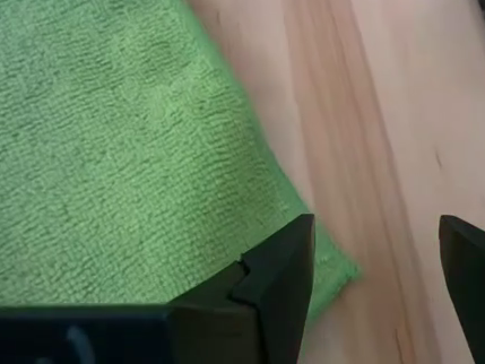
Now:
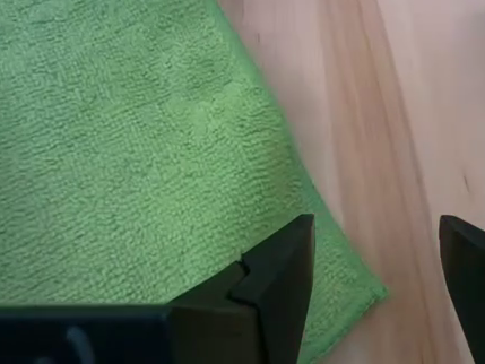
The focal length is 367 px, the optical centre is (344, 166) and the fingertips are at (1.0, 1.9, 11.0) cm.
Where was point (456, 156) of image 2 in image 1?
[428, 135]
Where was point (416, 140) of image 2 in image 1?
[386, 119]
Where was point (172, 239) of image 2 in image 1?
[129, 228]
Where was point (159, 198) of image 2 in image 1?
[114, 186]
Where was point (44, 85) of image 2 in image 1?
out of view
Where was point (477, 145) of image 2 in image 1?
[449, 122]
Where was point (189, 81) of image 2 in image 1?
[144, 64]
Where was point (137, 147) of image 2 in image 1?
[89, 134]
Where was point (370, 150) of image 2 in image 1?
[338, 129]
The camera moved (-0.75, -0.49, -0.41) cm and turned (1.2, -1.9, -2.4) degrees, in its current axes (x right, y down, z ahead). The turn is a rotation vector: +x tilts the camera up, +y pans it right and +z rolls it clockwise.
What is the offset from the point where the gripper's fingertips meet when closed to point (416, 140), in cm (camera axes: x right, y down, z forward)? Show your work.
Match in image 1: (386, 119)
Lens distortion: small
Without the rotation = (386, 119) rotated by (-1.2, 1.9, 2.4) degrees = (400, 129)
Parallax in x = 400 - 416 = -16 px
Pixels from centre = 400 - 344 = 56 px
Depth = (focal length * move right - pixels from centre * move ahead) / parallax = (367 * (-0.75) - 56 * (-0.41)) / (-16) = (-275.25 - (-22.96)) / (-16) = -252.29 / (-16) = 15.8 cm
Right of the camera = (x - centre x) * depth / focal length = (416 - 344) * 15.8 / 367 = 3.1 cm
Down from the camera = (y - centre y) * depth / focal length = (140 - 166) * 15.8 / 367 = -1.1 cm
Offset = (right, down, depth) - fingertips = (3.1, -1.1, 15.8) - (1.0, 1.9, 11.0) = (2.1, -3.0, 4.8) cm
If I closed now, would that point be between the fingertips? no
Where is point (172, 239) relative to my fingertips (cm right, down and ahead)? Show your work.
Match in image 1: (129, 228)
Lens distortion: small
Without the rotation = (129, 228) rotated by (-1.2, 1.9, 2.4) degrees = (142, 226)
Parallax in x = 142 - 172 = -30 px
Pixels from centre = 142 - 344 = -202 px
Depth = (focal length * move right - pixels from centre * move ahead) / parallax = (367 * (-0.75) - (-202) * (-0.41)) / (-30) = (-275.25 - 82.82) / (-30) = -358.07 / (-30) = 11.9 cm
Right of the camera = (x - centre x) * depth / focal length = (172 - 344) * 11.9 / 367 = -5.6 cm
Down from the camera = (y - centre y) * depth / focal length = (239 - 166) * 11.9 / 367 = 2.4 cm
Offset = (right, down, depth) - fingertips = (-5.6, 2.4, 11.9) - (1.0, 1.9, 11.0) = (-6.6, 0.5, 0.9) cm
If I closed now, would that point be between the fingertips? no
